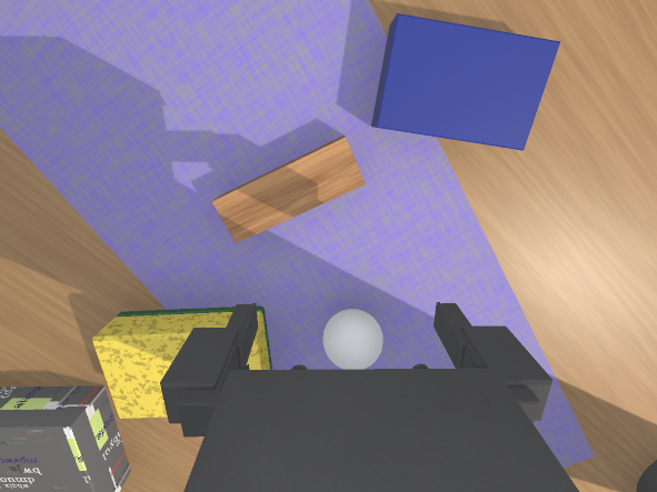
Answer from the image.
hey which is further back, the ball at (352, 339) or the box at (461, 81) The ball.
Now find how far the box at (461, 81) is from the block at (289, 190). Roughly 4.1 inches.
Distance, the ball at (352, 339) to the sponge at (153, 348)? Roughly 4.9 inches.
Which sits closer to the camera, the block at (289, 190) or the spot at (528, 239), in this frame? The block at (289, 190).
